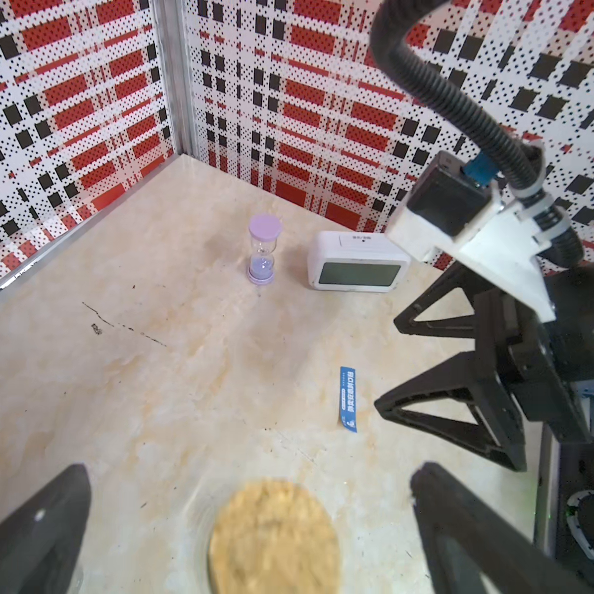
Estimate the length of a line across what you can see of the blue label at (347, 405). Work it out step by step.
True span ≈ 7.3 cm
Endpoints: (347, 367), (348, 428)
Span in pixels = sqrt((348 - 347)^2 + (428 - 367)^2) = 61 px
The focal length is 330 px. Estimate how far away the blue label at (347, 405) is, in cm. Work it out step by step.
Depth = focal length * true span / span in pixels = 330 * 7.3 / 61 = 39.5 cm
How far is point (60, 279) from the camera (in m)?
0.508
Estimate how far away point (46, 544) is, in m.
0.076
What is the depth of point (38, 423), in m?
0.392
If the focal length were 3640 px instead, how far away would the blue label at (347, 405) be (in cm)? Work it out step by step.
Depth = focal length * true span / span in pixels = 3640 * 7.3 / 61 = 435.6 cm
